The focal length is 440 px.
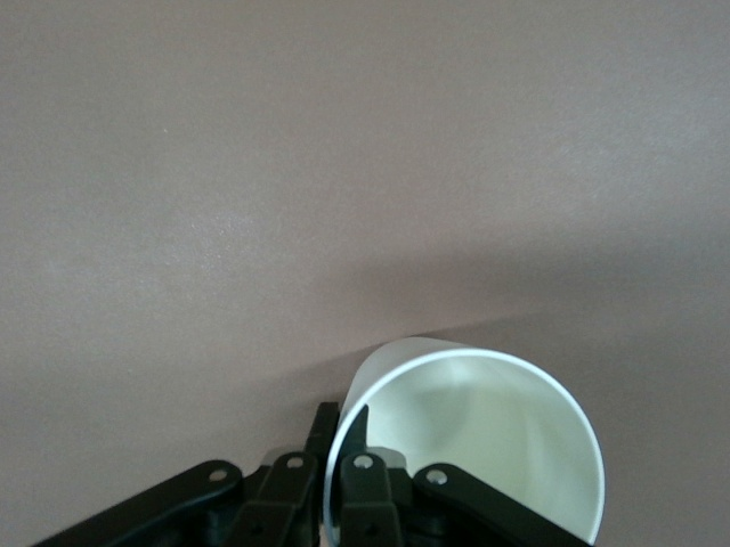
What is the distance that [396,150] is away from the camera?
197 millimetres

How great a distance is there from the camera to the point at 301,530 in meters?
0.10

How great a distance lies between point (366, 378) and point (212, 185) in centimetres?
11.1

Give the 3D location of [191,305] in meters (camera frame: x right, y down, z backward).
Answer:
(-0.079, 0.012, -0.197)

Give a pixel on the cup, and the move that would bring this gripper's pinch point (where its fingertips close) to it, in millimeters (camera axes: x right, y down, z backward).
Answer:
(491,432), offset (63, 5, -27)

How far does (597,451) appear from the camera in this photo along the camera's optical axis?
5.58 inches

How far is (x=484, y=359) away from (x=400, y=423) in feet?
0.16

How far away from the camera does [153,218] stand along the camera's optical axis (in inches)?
7.73

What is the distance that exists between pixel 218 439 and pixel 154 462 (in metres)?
0.03

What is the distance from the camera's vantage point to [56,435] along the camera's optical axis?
0.20m

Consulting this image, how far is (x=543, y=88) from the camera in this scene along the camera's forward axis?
0.20m

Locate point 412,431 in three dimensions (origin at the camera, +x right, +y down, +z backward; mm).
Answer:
(20, 70, -203)

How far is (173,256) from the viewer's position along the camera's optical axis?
0.646 ft

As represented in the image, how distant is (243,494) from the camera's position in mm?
113

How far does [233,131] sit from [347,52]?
0.202ft
